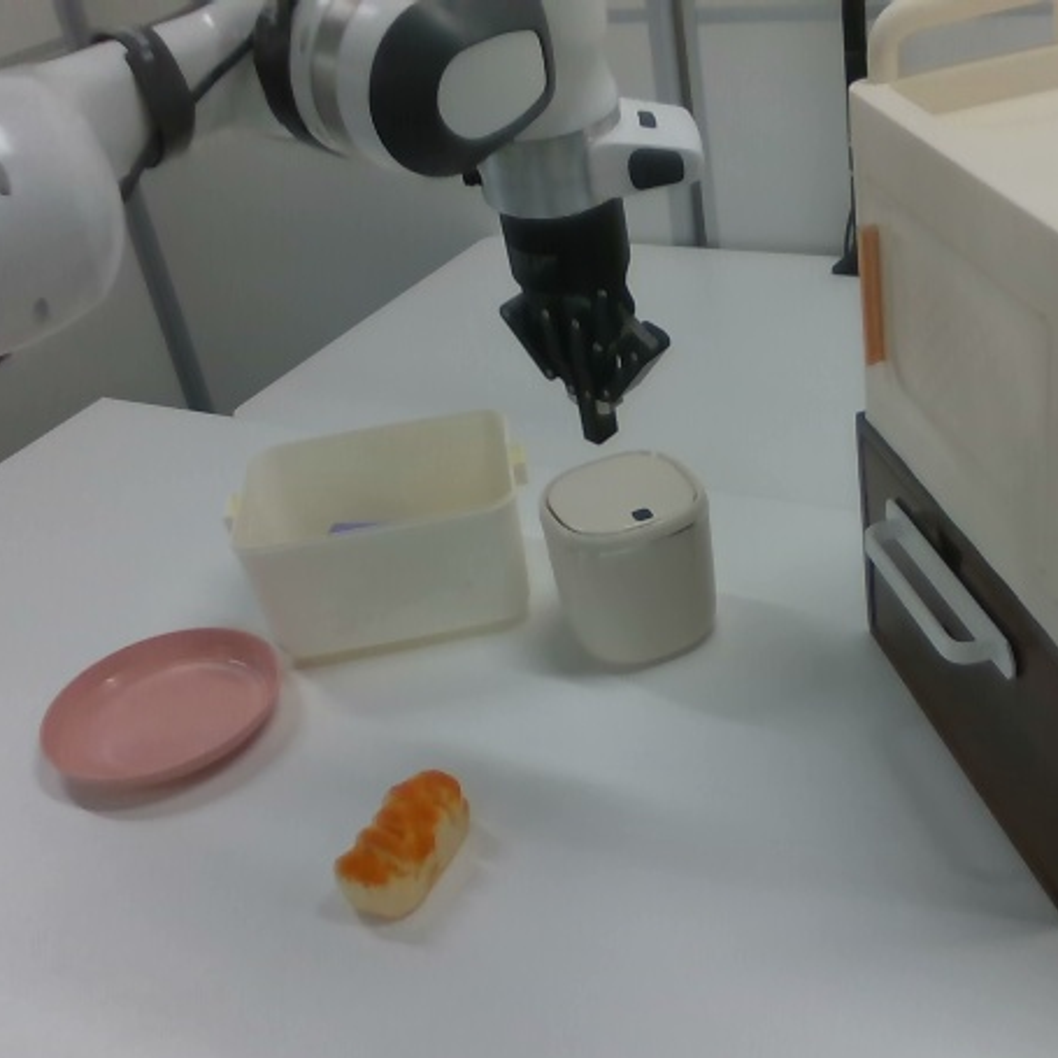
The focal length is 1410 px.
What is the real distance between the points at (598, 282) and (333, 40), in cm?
21.6
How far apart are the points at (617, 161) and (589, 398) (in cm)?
17.3
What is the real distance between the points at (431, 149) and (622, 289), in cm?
18.5
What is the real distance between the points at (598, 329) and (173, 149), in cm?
26.8
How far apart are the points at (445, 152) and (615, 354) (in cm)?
23.0
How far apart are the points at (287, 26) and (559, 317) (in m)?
0.248
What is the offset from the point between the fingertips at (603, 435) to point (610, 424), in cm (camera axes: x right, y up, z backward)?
0.5, 0.6, 1.9
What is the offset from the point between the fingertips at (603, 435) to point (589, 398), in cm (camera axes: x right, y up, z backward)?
-0.8, 2.1, 3.6
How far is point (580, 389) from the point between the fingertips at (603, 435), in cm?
4.4
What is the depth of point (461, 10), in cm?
68.6
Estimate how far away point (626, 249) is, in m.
0.857
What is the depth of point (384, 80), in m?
0.676
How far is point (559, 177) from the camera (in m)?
0.789
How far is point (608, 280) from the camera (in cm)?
84.7
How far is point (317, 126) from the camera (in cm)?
72.3
